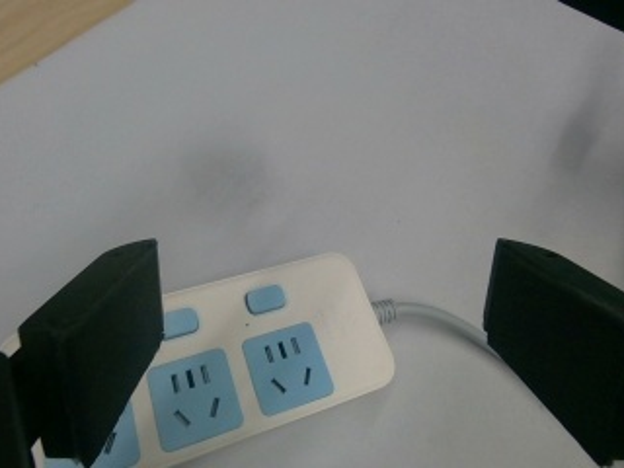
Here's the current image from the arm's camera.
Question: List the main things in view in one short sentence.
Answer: A power strip with a cable lies on a plain surface, with two gripper fingers at the sides and a patch of wood-look surface in the top left corner.

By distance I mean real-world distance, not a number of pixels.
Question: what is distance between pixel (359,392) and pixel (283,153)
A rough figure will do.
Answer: Around 16cm, point to point.

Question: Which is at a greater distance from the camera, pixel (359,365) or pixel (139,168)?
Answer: Pixel (139,168) lies farther out.

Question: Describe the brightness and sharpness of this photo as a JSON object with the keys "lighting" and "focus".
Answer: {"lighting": "dim", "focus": "slightly soft"}

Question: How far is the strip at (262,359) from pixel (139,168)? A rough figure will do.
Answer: Roughly 14cm in a straight line.

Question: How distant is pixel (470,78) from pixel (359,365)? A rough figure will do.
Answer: The distance is about 27cm.

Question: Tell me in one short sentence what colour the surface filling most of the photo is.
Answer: The surface is light grey.

